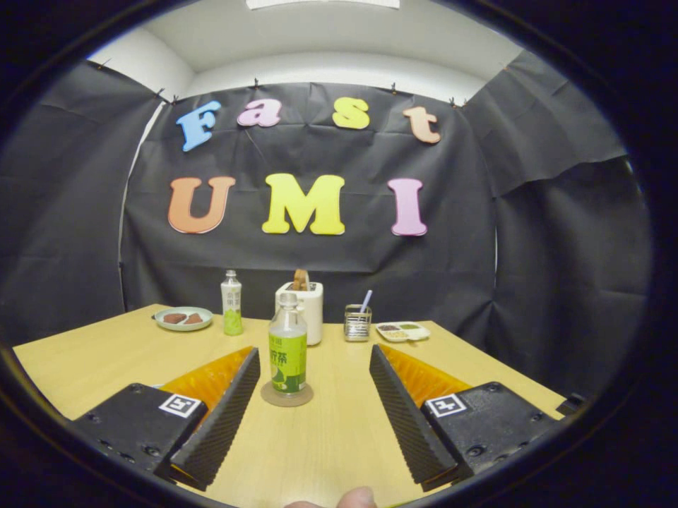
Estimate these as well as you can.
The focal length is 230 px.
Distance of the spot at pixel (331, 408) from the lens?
291 mm.
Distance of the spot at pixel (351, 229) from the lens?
904 mm.
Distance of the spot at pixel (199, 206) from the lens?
833 mm.
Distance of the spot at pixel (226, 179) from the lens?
859 mm.
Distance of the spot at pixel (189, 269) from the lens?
804 mm.
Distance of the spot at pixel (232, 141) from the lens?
869 mm.
